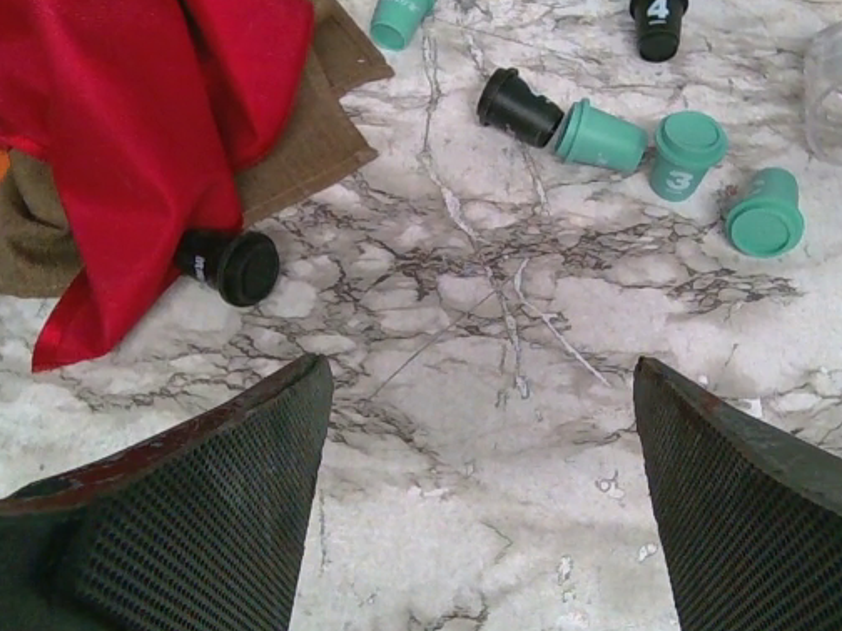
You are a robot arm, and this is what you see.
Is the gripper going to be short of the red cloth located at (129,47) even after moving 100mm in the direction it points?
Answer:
Yes
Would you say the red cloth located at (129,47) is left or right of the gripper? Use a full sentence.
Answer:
To bring the tool in line with the red cloth located at (129,47), nudge it left.
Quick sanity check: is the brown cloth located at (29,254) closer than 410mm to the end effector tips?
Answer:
Yes
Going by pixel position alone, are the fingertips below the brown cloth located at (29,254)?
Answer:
Yes.
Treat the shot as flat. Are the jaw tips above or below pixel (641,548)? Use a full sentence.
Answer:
The jaw tips appear above pixel (641,548) in the shot.
